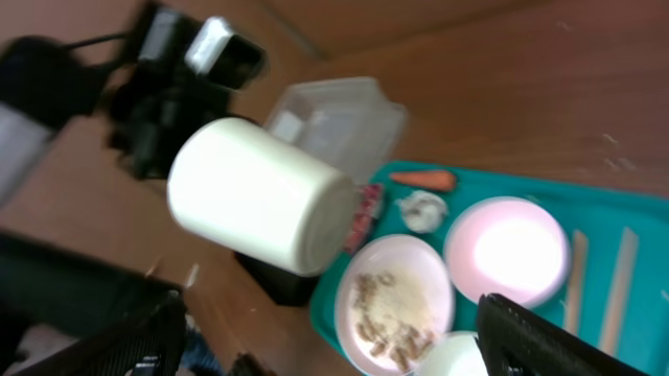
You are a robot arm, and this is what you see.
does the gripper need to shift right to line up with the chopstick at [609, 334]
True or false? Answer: True
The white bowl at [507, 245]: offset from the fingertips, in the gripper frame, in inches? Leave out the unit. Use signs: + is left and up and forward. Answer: [-7.8, -5.9, 9.9]
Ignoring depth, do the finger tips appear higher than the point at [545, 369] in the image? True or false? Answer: True
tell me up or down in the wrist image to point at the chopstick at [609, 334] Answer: down
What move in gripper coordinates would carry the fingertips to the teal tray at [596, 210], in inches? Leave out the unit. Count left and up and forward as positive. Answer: [-10.8, -3.8, 9.4]
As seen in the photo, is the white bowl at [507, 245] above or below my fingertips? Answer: Above
